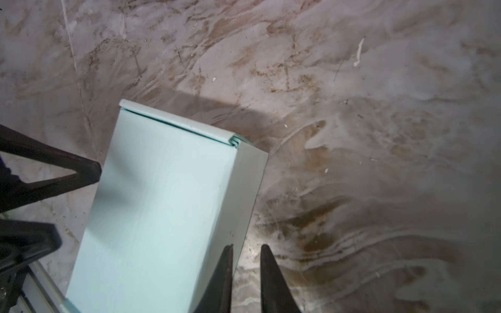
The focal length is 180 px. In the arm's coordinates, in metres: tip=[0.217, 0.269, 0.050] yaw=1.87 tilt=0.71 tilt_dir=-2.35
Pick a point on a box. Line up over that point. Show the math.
Box: pixel (181, 176)
Spot straight below the gripper: (262, 236)
Offset right in the image ≈ -0.037 m
Offset up in the image ≈ 0.040 m
Image right, in the arm's axes = (cos(yaw), sin(yaw)) = (cos(1.87), sin(1.87)) = (-0.295, 0.956)
Image up, in the arm's axes = (-sin(yaw), cos(yaw)) = (-0.956, -0.295)
Move = offset right × image right + offset up × image up = -0.037 × (-0.295, 0.956) + 0.040 × (-0.956, -0.295) = (-0.027, -0.047) m
Goal = tip + move = (0.217, 0.269) + (-0.027, -0.047) = (0.190, 0.222) m
Length of the move = √((-0.027)² + (-0.047)²) = 0.054 m
Lined up before the move (within 0.02 m)? 0.054 ≥ 0.02, so no
